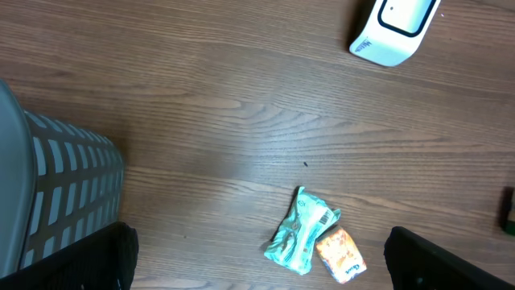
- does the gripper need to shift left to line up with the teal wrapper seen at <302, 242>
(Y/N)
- N
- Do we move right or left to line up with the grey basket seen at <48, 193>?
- left
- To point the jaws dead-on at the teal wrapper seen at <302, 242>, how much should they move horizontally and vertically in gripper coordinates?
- right by 6.4 cm; down by 22.8 cm
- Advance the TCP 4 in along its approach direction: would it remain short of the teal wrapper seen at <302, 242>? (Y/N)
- Y
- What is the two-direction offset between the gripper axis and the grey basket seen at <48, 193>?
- left by 14.1 cm; down by 3.4 cm
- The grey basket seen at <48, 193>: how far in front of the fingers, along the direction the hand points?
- roughly 7.1 cm
